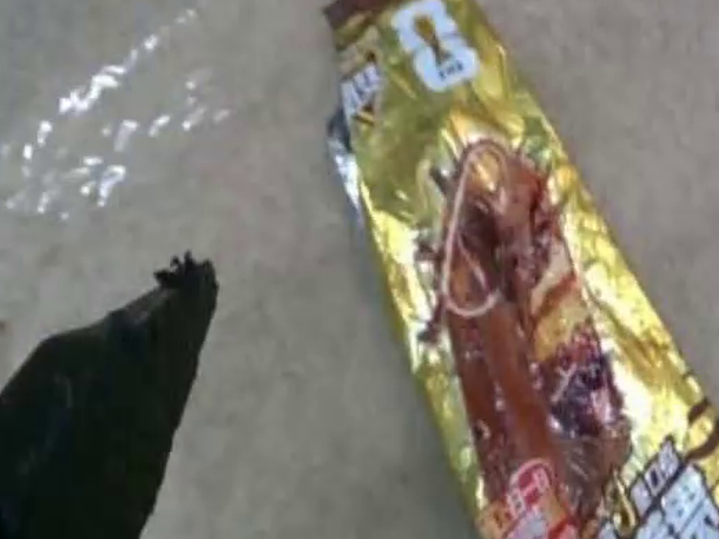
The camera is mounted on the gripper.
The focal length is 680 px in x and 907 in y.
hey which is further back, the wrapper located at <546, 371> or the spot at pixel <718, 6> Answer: spot at pixel <718, 6>
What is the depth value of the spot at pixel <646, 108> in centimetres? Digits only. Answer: 22.4
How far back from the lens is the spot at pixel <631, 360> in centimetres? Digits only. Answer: 19.2
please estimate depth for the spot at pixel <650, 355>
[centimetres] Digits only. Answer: 19.1
